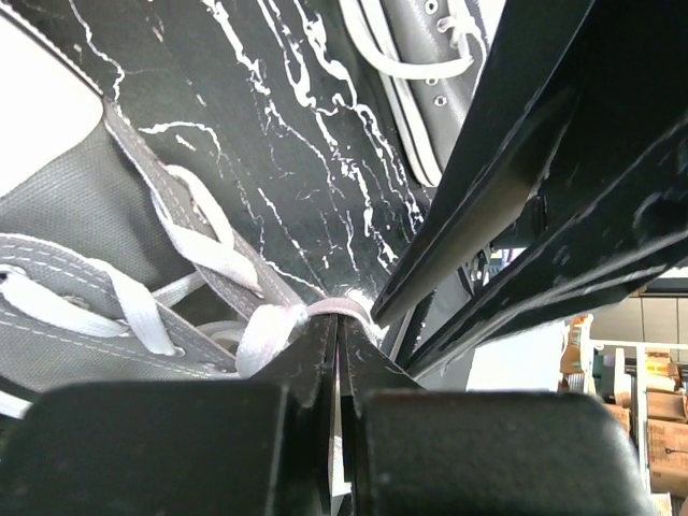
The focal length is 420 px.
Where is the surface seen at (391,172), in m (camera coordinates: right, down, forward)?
(0.039, -0.075, 0.351)

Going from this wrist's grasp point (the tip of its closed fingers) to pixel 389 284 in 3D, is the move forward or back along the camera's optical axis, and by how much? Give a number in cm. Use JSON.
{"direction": "back", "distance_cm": 2.0}

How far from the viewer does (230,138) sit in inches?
8.45

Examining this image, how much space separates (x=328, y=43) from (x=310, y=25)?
0.020 meters

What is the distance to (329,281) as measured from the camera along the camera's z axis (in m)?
0.276

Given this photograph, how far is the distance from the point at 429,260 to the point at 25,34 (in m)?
0.124

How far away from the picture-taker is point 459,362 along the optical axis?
1.424 feet

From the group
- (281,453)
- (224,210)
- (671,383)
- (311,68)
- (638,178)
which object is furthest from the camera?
(671,383)

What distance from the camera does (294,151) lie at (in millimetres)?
253

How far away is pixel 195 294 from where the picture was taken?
0.140m

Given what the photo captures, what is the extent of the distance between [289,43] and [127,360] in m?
0.208

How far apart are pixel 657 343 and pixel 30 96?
481.7cm

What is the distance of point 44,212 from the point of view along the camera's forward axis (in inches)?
4.30

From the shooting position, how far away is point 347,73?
0.999 feet

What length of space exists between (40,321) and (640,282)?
167 millimetres

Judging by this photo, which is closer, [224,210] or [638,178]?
[638,178]

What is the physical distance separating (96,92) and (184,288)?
0.065 metres

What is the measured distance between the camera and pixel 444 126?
342mm

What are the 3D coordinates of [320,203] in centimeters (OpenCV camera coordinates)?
(-1.6, -3.8, 27.2)

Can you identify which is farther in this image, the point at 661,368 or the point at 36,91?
the point at 661,368

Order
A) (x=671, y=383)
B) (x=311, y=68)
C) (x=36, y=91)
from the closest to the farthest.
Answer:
(x=36, y=91), (x=311, y=68), (x=671, y=383)

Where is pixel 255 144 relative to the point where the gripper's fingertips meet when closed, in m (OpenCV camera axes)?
(-0.047, -0.083, 0.079)

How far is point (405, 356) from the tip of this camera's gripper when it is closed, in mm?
222

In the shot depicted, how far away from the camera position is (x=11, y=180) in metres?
0.102

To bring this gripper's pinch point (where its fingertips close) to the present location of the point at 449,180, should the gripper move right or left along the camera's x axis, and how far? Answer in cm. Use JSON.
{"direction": "right", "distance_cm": 3.0}

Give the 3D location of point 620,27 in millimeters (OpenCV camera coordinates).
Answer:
(61, -52, 92)

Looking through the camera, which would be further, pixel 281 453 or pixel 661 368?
pixel 661 368
